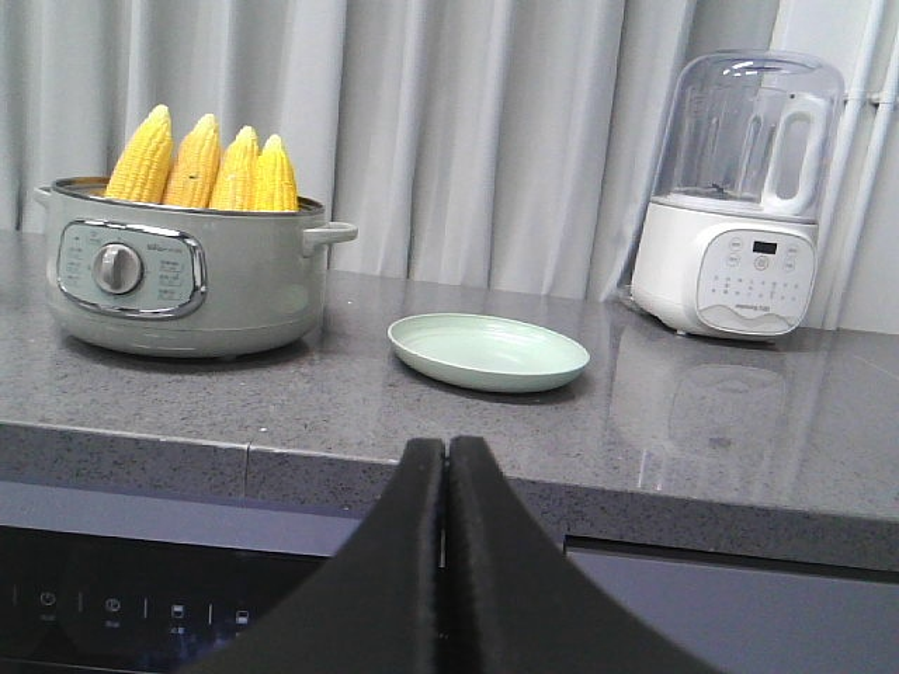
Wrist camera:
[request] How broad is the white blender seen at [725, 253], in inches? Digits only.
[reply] 8.5
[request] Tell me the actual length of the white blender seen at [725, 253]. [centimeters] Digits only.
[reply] 35.3
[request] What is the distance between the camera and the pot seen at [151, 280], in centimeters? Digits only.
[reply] 54.9
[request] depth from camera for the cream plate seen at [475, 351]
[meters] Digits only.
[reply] 0.718
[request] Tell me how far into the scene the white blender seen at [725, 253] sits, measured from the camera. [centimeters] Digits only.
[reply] 86.7
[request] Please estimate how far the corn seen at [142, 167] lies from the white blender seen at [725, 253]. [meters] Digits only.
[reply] 0.663
